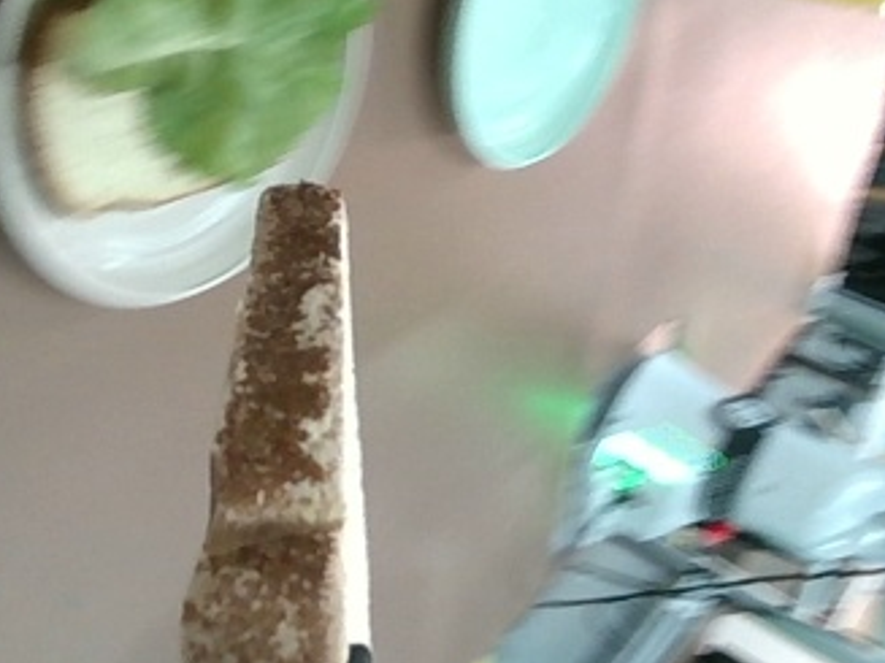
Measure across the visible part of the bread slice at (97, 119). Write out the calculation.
Real span: about 4.9 cm
Endpoints: (33, 166), (134, 93)
Span in pixels = sqrt((134 - 33)^2 + (166 - 93)^2) = 125 px
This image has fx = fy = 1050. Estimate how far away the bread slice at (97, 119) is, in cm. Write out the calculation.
Distance = focal length * real span / span in pixels = 1050 * 4.9 / 125 = 41.2 cm
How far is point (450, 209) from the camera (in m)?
0.694
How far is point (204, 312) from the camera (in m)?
0.545
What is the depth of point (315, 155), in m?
0.534
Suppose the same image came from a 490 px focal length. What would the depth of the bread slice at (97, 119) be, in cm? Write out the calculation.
Distance = focal length * real span / span in pixels = 490 * 4.9 / 125 = 19.2 cm
